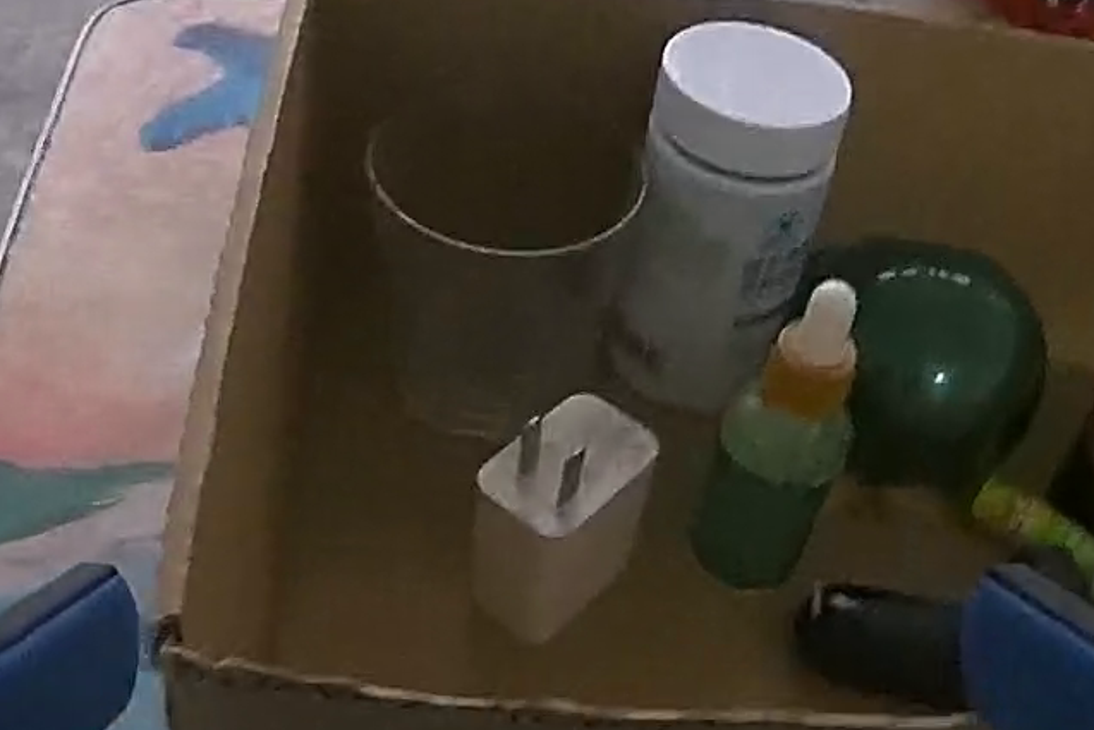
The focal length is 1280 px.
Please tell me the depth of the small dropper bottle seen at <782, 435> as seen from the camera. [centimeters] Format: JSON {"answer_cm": 30.0}
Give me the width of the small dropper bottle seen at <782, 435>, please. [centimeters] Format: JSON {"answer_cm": 3.0}
